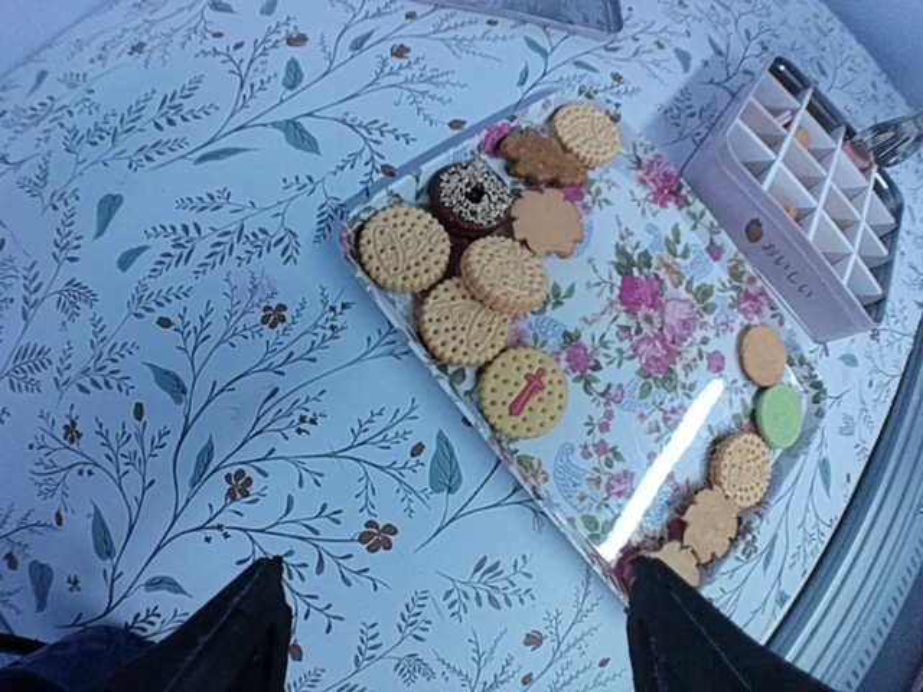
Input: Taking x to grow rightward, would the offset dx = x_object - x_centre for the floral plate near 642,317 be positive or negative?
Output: Positive.
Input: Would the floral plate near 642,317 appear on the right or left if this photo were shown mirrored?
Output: Left.
